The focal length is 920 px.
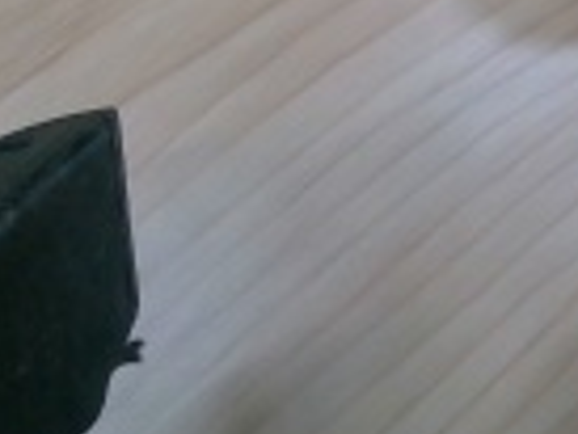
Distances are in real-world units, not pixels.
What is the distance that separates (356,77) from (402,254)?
0.030m

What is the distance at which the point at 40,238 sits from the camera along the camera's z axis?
0.081 meters

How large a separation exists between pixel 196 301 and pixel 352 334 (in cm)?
2.2

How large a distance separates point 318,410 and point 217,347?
0.052 feet

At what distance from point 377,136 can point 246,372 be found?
3.9cm

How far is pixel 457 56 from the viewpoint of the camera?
14.1cm

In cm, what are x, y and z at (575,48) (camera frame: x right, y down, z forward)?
(4.6, -2.7, 13.9)

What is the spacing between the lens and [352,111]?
139 mm

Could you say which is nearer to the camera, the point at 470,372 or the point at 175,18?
the point at 470,372

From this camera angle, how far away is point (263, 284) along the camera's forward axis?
0.425ft

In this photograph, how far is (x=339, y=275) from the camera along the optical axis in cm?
12.9

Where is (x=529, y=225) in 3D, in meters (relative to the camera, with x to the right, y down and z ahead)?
(0.035, 0.001, 0.129)

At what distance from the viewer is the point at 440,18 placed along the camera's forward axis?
0.144 metres

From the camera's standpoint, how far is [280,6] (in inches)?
5.82

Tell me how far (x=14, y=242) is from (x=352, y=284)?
0.196 feet

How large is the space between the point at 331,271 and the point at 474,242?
21mm

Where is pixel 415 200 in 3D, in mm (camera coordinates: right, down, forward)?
(19, -2, 132)

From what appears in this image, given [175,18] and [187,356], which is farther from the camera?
[175,18]

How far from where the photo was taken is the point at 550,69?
5.45 inches

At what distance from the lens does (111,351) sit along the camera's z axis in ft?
0.308
